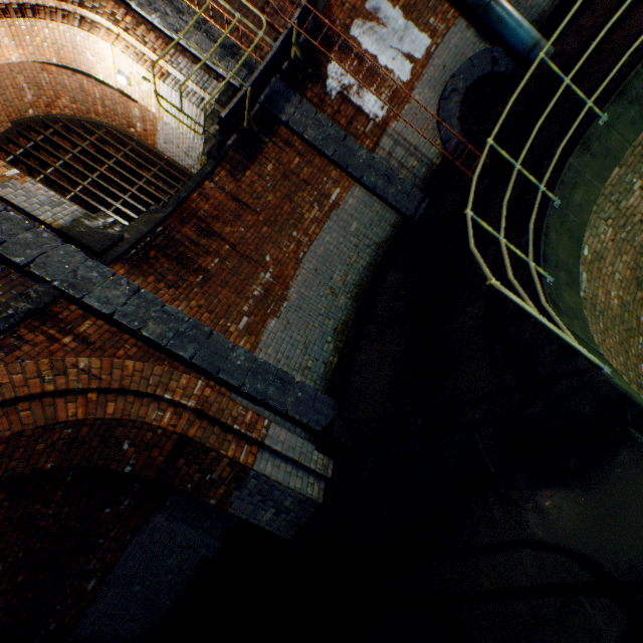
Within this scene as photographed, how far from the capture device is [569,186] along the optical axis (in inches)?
177

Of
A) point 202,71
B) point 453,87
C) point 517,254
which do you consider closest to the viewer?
point 517,254

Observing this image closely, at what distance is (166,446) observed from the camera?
3990 millimetres

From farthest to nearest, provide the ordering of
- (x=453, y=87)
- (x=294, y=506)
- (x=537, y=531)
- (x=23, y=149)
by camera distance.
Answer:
(x=23, y=149) > (x=453, y=87) > (x=294, y=506) > (x=537, y=531)

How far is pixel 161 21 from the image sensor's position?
6.26 meters

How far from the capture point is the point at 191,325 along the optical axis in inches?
187

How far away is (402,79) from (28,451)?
9234 millimetres

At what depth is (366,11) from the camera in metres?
6.86

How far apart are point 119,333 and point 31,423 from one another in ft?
4.75

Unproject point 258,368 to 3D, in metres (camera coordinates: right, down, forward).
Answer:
(-0.97, 0.72, 4.95)

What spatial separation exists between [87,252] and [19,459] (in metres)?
2.80

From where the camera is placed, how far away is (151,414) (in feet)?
12.7

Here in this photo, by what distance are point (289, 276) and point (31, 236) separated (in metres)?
3.88

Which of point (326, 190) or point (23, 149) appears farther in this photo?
point (23, 149)

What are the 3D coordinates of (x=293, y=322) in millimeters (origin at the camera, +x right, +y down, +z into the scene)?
(-520, 9, 6051)

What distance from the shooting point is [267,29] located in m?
6.81

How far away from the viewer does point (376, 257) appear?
24.3 ft

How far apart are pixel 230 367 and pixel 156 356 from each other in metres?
1.00

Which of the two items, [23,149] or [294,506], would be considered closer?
[294,506]

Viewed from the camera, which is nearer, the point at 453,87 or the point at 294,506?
the point at 294,506

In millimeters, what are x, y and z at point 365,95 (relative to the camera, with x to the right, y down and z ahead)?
(990, -5108, 7281)

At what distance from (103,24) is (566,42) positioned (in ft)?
29.7

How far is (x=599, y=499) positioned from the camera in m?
2.44
